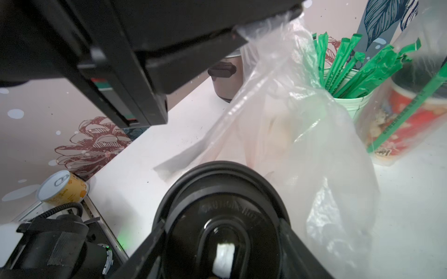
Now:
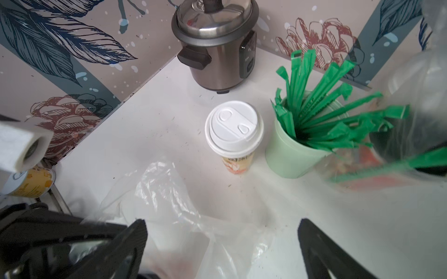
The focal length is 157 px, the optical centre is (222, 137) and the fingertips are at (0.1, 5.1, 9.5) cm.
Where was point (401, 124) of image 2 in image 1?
[418, 56]
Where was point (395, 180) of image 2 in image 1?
[434, 111]
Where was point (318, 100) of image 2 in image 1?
[337, 73]
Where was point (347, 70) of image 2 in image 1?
[355, 43]
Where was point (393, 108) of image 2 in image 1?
[406, 47]
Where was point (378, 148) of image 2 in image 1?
[405, 85]
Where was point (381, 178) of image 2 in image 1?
[420, 115]
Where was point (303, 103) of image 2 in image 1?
[325, 81]
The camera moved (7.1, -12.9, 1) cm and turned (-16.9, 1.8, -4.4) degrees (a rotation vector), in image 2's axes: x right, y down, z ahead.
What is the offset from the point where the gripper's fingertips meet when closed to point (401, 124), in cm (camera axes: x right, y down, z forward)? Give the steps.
Match in image 1: (418, 56)
Lens distortion: small
With the camera's turn undone = (418, 56) rotated by (16.9, -1.8, 4.4) degrees = (453, 10)
Shift in y = 10 - 124 = -114 px
Pixels from centre = 10 - 137 = -127 px
Depth = (focal length · move down - pixels from centre · move ahead) / shift = (157 · (-12.9) - (-127) · 1) / (-114) = (-2025.3 - (-127)) / (-114) = -1898.3 / (-114) = 16.7 cm
Right of the camera = (x - centre x) · depth / focal length = (401 - 222) · 16.7 / 157 = 19.0 cm
Down from the camera = (y - centre y) · depth / focal length = (124 - 137) · 16.7 / 157 = -1.4 cm
Offset = (right, down, depth) - fingertips = (19.0, -1.4, 16.7) - (0.1, 5.1, 9.5) = (18.9, -6.5, 7.2) cm
Would the fingertips close on that exact spot? no
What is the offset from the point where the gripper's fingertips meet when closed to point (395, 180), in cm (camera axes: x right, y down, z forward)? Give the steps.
Match in image 1: (434, 111)
Lens distortion: small
With the camera's turn undone = (434, 111) rotated by (16.9, -1.8, 4.4) degrees = (440, 79)
Shift in y = 79 - 180 = -101 px
Pixels from centre = 79 - 137 = -58 px
Depth = (focal length · move down - pixels from centre · move ahead) / shift = (157 · (-12.9) - (-58) · 1) / (-101) = (-2025.3 - (-58)) / (-101) = -1967.3 / (-101) = 19.5 cm
Right of the camera ≈ 21.7 cm
Down from the camera ≈ 4.9 cm
Offset = (right, down, depth) - fingertips = (21.7, 4.9, 19.5) - (0.1, 5.1, 9.5) = (21.6, -0.2, 10.0) cm
Would the fingertips close on that exact spot? no
